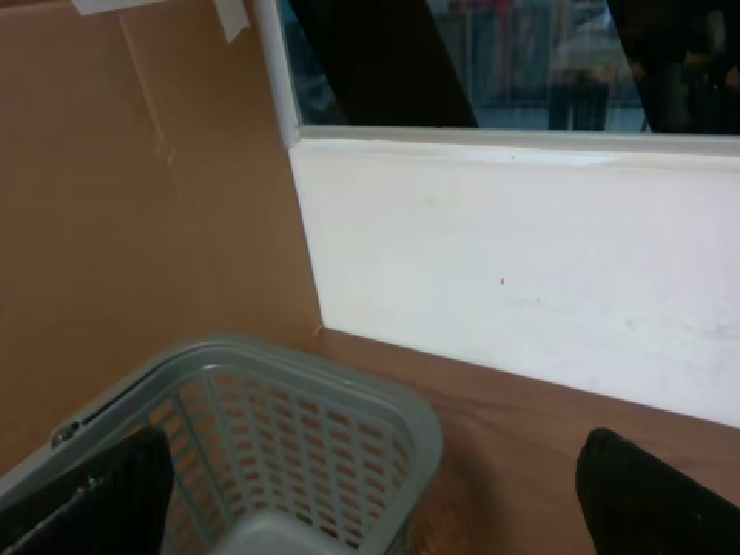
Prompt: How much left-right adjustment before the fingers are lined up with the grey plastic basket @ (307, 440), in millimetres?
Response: left: 64

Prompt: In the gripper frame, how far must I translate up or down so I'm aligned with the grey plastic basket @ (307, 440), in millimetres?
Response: down: 295

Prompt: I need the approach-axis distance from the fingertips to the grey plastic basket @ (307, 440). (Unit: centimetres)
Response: 30.9

